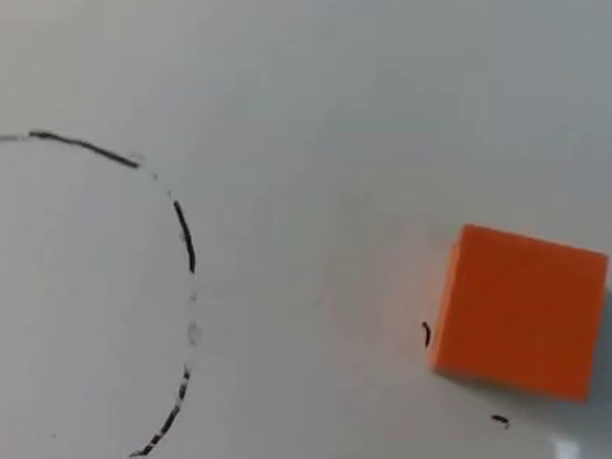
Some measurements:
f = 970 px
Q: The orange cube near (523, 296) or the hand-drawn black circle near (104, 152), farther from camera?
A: The hand-drawn black circle.
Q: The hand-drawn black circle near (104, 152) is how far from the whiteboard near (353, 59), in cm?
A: Around 10.4 centimetres.
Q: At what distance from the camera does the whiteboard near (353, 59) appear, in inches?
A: Around 15.0 inches.
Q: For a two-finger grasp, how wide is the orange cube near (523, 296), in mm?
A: Around 48 millimetres.
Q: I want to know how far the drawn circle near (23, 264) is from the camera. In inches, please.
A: Around 14.7 inches.
